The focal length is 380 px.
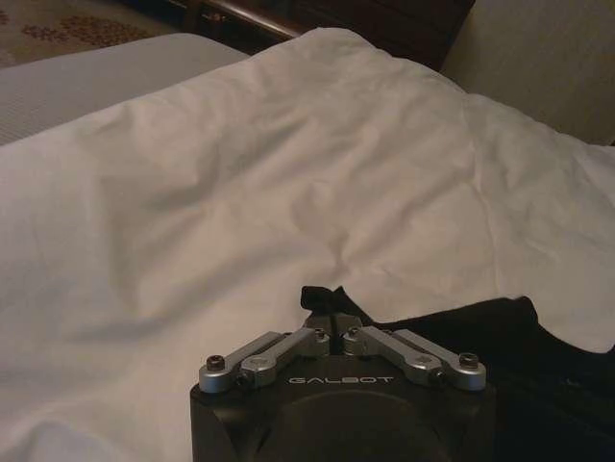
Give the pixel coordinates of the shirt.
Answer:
[500,337]

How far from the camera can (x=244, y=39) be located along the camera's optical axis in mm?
2196

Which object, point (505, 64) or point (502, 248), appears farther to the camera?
point (505, 64)

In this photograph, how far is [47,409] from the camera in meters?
0.19

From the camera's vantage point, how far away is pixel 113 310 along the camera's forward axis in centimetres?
23.9

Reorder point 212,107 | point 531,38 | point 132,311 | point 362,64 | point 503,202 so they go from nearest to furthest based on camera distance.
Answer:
point 132,311, point 212,107, point 503,202, point 362,64, point 531,38

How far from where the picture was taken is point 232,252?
318 millimetres

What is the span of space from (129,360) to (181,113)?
29.1 centimetres

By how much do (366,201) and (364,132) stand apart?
209mm

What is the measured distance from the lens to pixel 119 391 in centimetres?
21.1

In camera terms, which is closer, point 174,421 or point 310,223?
point 174,421

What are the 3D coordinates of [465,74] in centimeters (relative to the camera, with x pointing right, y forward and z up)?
(122.2, 296.1, 126.7)

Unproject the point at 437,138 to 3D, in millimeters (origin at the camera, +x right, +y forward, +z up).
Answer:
(241, 713, 185)

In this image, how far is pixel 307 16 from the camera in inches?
101.24

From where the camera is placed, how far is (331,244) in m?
0.37

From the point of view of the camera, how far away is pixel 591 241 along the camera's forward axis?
1.941 feet

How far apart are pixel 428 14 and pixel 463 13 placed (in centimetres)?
21.5

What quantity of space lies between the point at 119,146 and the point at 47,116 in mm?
462
